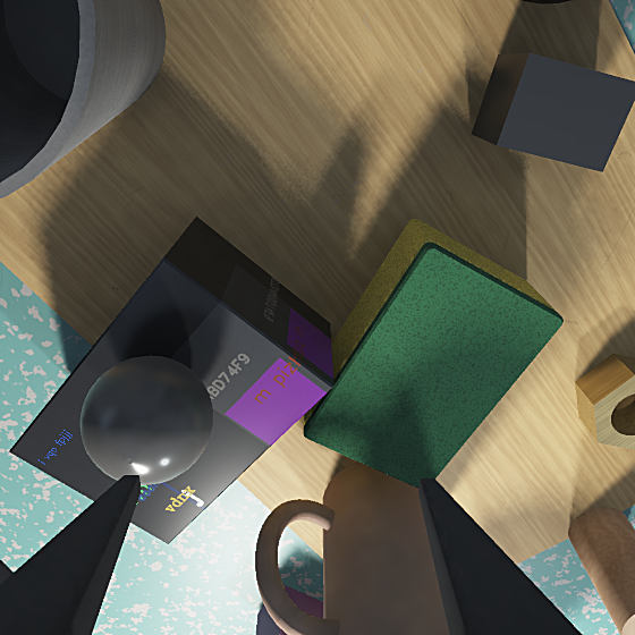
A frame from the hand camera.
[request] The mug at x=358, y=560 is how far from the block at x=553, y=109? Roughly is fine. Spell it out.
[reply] nineteen centimetres
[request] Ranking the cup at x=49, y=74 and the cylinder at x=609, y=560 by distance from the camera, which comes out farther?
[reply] the cylinder
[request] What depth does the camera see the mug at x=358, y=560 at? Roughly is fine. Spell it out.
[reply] twenty-three centimetres
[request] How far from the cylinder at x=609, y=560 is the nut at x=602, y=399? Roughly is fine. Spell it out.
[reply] nine centimetres
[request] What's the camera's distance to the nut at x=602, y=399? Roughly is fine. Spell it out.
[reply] twenty-five centimetres
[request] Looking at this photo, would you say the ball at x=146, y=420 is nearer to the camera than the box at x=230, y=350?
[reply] yes
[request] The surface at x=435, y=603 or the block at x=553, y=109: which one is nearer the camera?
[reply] the block at x=553, y=109
